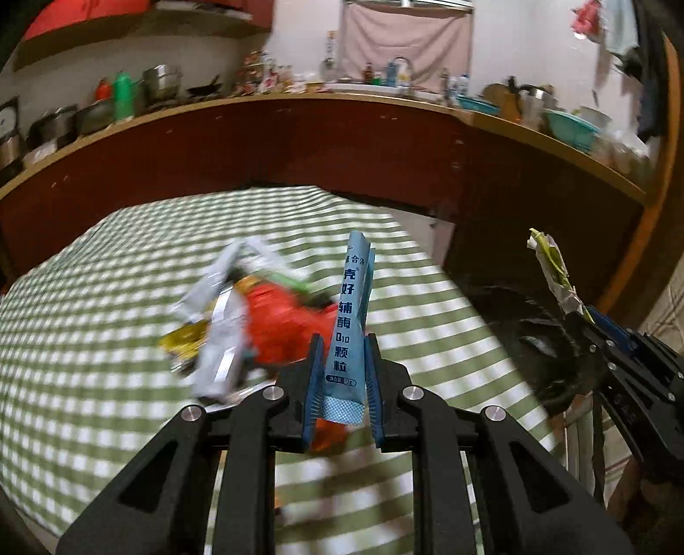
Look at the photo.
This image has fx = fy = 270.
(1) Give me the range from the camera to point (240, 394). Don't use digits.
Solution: sixteen centimetres
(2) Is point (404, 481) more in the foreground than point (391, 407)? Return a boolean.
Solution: false
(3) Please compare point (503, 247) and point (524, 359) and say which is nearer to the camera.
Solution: point (524, 359)
